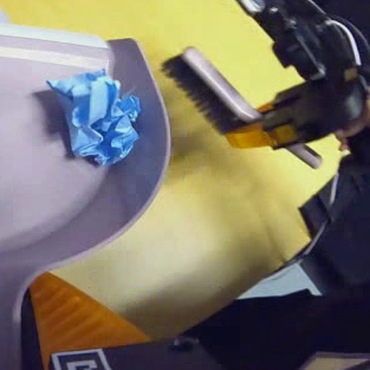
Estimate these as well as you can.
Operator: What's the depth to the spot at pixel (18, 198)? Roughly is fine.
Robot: 15 centimeters
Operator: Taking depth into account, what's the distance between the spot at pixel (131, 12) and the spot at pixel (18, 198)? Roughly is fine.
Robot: 50 centimeters
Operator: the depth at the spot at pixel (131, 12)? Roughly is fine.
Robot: 54 centimeters
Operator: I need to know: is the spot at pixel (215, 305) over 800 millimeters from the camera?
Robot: No
